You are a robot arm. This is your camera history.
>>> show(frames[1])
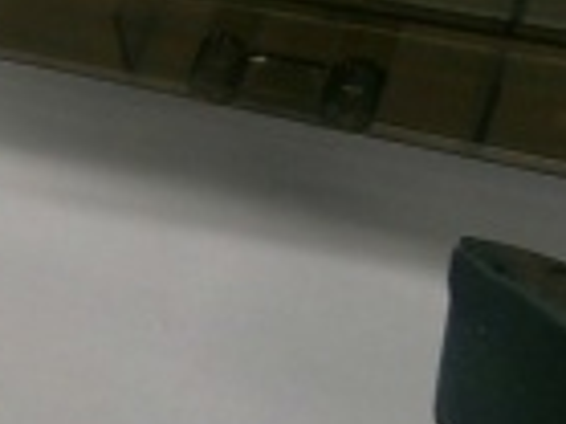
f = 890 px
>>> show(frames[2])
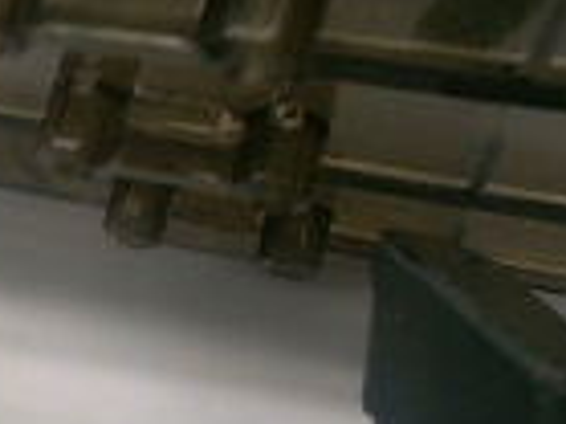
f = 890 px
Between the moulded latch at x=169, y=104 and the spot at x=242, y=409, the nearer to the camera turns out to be the moulded latch at x=169, y=104.
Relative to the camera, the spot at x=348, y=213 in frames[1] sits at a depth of 0.178m.
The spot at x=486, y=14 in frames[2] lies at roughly 0.069m from the camera.
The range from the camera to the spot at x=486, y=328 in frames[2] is 0.082m.
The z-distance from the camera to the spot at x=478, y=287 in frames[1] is 0.102m.
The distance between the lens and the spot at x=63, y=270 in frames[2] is 0.160m.
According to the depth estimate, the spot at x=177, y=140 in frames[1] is 0.186m from the camera.
